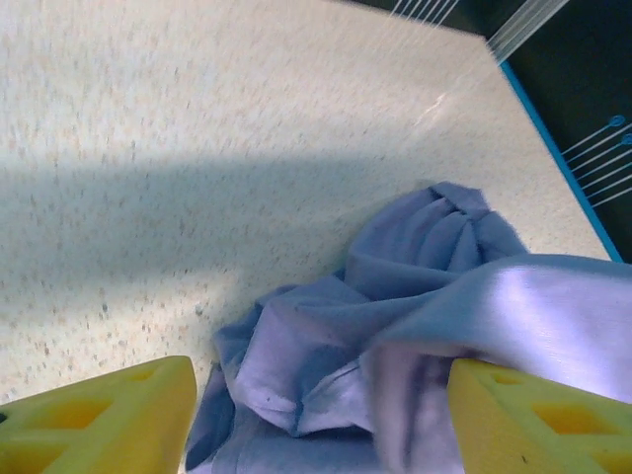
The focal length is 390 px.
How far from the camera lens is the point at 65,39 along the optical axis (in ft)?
1.112

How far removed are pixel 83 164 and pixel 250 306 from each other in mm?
173

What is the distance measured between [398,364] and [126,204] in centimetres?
26.3

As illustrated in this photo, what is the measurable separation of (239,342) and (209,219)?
0.375 ft

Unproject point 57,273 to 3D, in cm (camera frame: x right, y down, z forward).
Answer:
(-17.7, 2.5, 26.1)

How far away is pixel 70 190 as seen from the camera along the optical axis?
0.943ft

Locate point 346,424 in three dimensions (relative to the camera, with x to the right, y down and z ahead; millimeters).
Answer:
(15, 96, 196)

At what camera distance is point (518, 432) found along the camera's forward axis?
0.062 meters

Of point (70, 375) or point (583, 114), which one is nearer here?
point (70, 375)

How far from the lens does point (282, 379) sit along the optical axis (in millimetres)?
228

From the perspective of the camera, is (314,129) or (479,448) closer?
(479,448)

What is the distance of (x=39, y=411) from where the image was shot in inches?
2.57

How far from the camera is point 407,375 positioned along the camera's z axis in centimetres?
11.5

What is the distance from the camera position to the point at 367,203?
41.9 centimetres

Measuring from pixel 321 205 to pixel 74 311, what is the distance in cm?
22.9

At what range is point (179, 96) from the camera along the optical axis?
1.207ft

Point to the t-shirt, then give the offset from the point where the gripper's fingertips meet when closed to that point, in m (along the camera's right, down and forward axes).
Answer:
(326, 347), offset (0.005, 0.032, 0.138)

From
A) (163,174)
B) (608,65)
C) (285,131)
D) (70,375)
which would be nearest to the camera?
(70,375)
